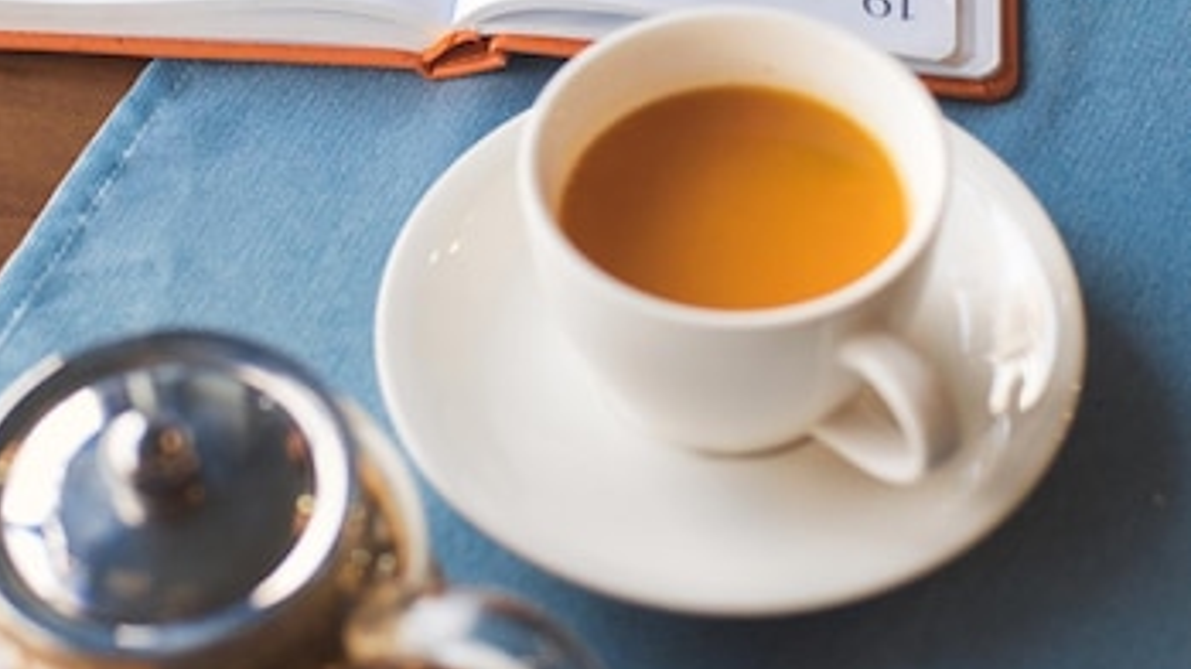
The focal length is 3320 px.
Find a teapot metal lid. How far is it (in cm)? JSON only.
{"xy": [165, 500], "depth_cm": 64.1}
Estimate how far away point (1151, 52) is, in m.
0.835
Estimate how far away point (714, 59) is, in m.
0.748
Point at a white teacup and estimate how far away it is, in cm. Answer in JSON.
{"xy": [766, 343], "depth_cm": 68.3}
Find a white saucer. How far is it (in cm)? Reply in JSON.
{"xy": [697, 503], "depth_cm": 72.3}
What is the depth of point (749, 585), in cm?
70.3
